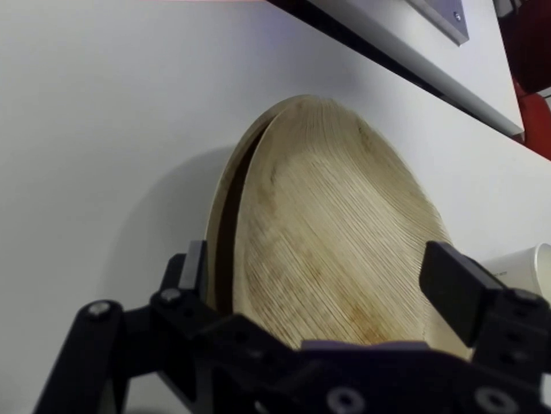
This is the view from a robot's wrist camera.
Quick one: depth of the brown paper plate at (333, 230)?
28.3 centimeters
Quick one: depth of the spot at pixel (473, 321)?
13.2 centimeters
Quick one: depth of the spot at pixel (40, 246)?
18.5 centimeters
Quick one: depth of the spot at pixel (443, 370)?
8.6 centimeters
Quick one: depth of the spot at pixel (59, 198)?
19.7 centimeters
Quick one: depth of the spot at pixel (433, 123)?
50.7 centimeters
